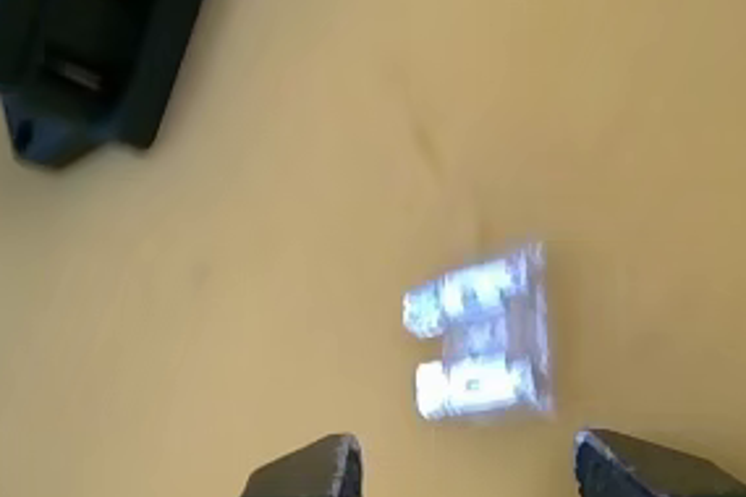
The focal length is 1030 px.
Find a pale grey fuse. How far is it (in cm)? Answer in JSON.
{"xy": [482, 338], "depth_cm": 11.5}
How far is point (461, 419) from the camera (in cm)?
11.7
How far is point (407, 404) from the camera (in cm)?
12.3
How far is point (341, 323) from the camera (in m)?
0.132
